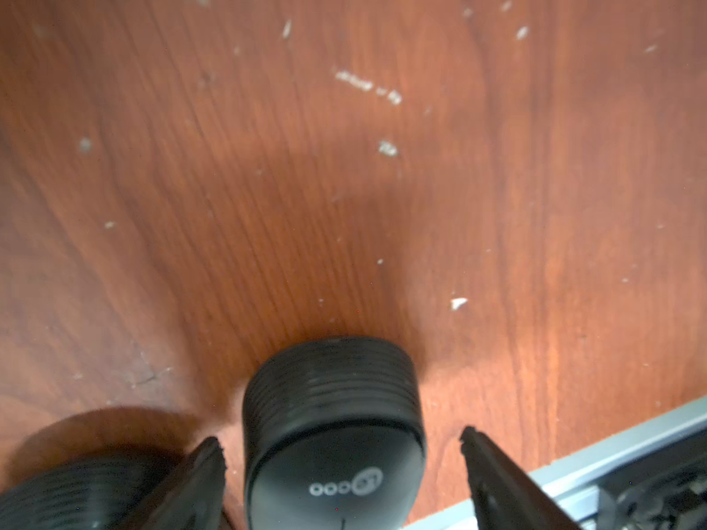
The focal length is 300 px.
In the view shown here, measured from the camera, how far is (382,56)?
8.2 centimetres

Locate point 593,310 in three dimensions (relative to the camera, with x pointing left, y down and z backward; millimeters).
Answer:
(-101, 18, -128)

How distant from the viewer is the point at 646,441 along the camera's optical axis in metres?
0.159

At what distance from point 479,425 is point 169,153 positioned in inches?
5.96

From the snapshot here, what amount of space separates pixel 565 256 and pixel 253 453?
12.5 cm

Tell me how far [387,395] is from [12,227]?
108 millimetres

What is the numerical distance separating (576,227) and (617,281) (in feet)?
0.115

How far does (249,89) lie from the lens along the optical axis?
7.8 centimetres

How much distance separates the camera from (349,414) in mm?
82

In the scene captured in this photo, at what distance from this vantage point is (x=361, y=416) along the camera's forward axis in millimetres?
82

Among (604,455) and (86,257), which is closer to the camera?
(86,257)

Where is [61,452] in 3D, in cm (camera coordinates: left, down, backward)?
(9.5, 5.7, -9.4)

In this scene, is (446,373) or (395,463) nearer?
(395,463)

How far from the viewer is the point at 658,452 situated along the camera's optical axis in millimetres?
166

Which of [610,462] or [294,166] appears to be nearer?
[294,166]

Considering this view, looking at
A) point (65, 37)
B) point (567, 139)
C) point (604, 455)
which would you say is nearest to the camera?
point (65, 37)

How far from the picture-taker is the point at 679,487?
169mm

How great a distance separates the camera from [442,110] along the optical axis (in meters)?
0.090

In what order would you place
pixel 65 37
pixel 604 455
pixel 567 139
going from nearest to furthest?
pixel 65 37 < pixel 567 139 < pixel 604 455

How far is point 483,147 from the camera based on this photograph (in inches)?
3.79

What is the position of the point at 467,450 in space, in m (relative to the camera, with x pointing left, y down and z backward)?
(-0.035, 0.054, -0.092)

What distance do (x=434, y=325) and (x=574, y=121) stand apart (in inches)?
3.06

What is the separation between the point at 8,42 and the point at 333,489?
12.6 cm
